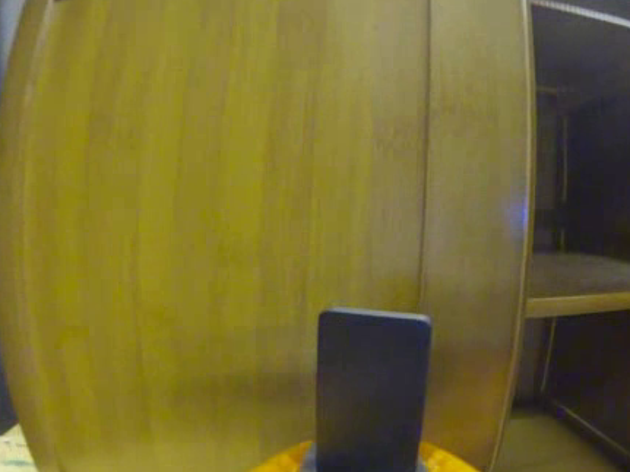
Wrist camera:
The distance from the camera to pixel (547, 421) is 60 cm.
Pixel (588, 28) sits 29 cm from the camera.
Between pixel (551, 152) and pixel (611, 469), the one that lies farther from the camera is pixel (551, 152).
Compared with pixel (592, 398), pixel (556, 320) is farther from the lens by 13 cm.
